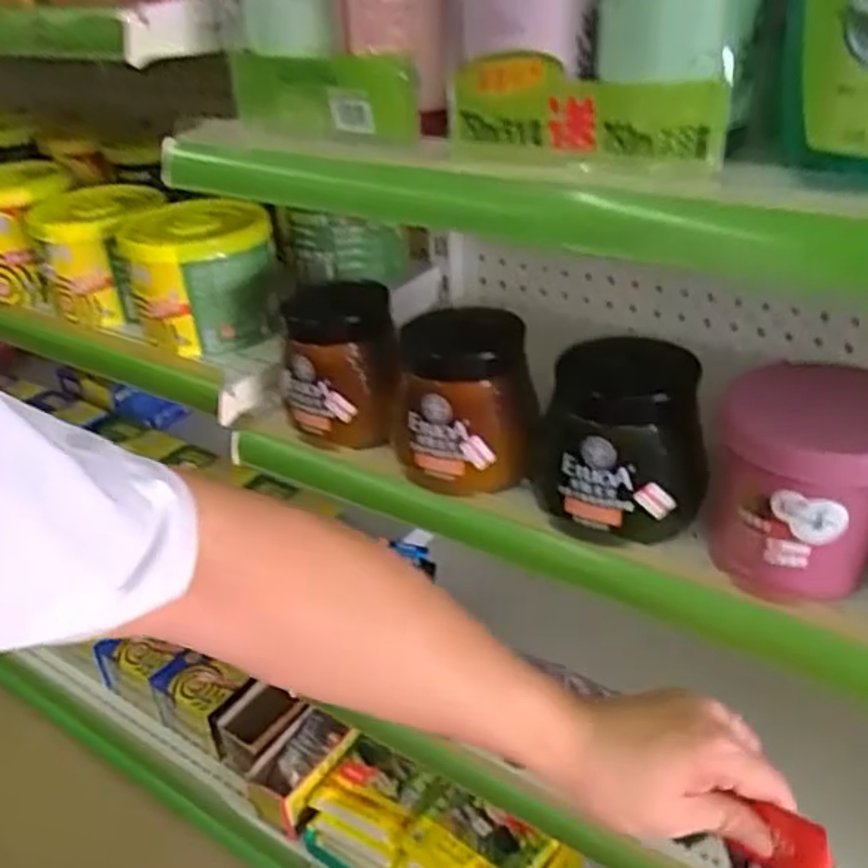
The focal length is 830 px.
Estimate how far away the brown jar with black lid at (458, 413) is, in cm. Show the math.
Edge pixels: (467, 306), (467, 497)
Actual size ≈ 14.3 cm
Size in pixels = 497 - 306 = 191 px
Distance from the camera = focal length × actual size / size in pixels = 830 × 14.3 / 191 = 62.1 cm
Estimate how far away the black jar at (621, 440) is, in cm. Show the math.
Edge pixels: (623, 335), (623, 543)
Actual size ≈ 14.2 cm
Size in pixels = 543 - 335 = 208 px
Distance from the camera = focal length × actual size / size in pixels = 830 × 14.2 / 208 = 56.7 cm
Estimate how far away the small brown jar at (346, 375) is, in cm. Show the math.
Edge pixels: (340, 280), (340, 448)
Actual size ≈ 13.7 cm
Size in pixels = 448 - 280 = 168 px
Distance from the camera = focal length × actual size / size in pixels = 830 × 13.7 / 168 = 67.7 cm
